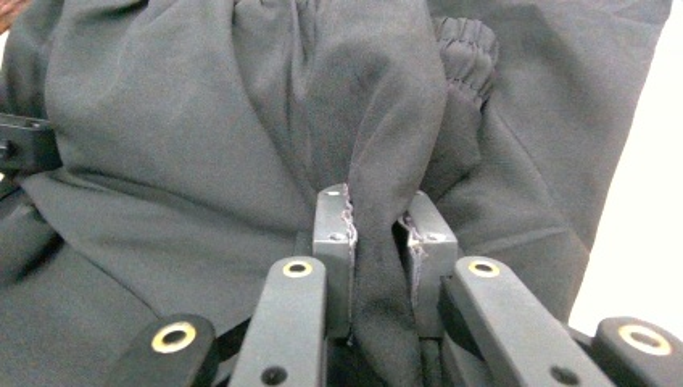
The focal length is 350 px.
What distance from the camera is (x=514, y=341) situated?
0.171 feet

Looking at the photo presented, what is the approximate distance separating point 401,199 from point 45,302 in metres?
0.160

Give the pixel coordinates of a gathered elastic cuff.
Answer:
(467, 49)

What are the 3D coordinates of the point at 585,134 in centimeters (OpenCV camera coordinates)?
(8.4, -2.0, 12.0)

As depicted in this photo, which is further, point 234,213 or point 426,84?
point 234,213

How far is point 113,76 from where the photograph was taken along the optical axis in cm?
14.9

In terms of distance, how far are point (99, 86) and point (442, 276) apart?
15.9 cm

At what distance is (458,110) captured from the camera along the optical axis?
108mm

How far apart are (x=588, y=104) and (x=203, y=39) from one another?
0.499 ft

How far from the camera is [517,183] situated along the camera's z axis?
11.4cm

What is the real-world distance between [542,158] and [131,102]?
160mm

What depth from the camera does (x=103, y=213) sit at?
155 millimetres

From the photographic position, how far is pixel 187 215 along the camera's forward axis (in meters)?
0.143

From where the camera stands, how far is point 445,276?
73mm

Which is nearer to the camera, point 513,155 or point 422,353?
point 422,353

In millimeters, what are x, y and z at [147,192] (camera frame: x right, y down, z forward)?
(-85, 0, 153)

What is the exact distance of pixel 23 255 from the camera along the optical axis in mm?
163
